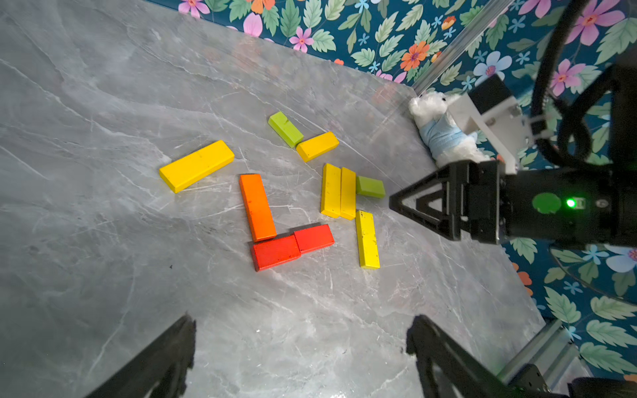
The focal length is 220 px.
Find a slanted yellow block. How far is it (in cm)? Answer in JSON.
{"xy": [330, 192], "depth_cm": 37.1}
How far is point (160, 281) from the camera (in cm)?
23.0
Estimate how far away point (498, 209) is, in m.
0.190
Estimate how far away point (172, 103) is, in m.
0.326
